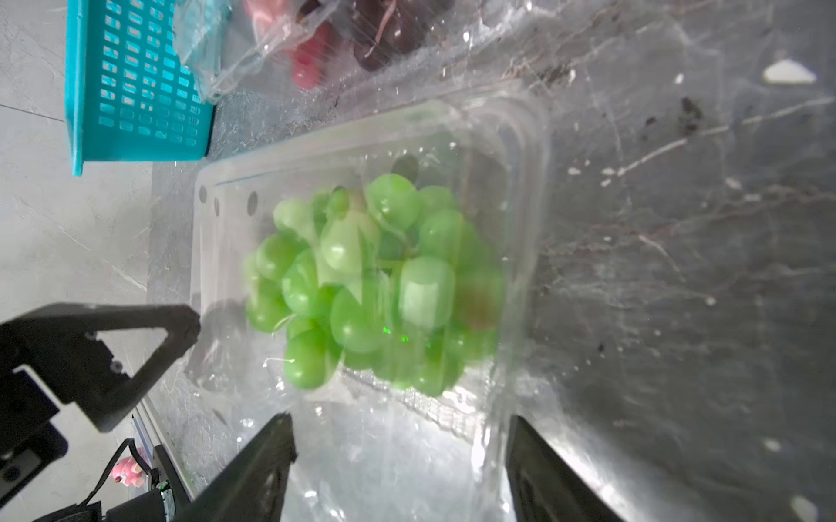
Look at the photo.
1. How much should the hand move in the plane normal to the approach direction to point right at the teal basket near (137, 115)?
It's 24.8 centimetres left and 8.0 centimetres up in the gripper's frame.
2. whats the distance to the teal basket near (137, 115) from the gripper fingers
Distance from the fingertips to the teal basket: 35.1 centimetres.
